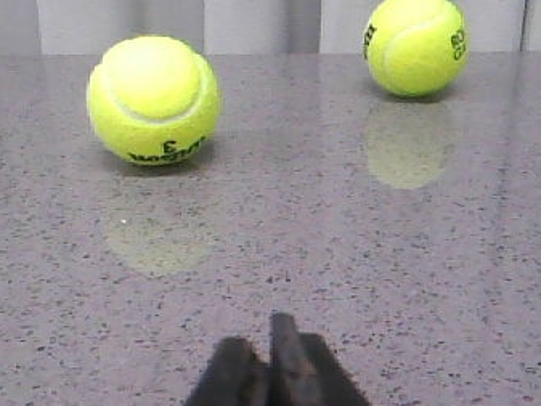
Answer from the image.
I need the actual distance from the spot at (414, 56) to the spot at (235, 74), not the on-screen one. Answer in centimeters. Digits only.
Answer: 15.0
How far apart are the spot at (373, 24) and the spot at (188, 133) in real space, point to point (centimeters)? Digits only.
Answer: 17.5
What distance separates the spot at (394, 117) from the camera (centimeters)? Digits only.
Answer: 48.5
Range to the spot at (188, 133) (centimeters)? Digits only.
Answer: 39.6
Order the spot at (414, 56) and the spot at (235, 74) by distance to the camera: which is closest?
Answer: spot at (414, 56)
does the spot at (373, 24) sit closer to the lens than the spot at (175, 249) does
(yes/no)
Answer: no
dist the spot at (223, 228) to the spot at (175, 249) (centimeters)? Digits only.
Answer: 2.7
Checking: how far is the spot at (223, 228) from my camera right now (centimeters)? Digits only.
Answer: 34.9
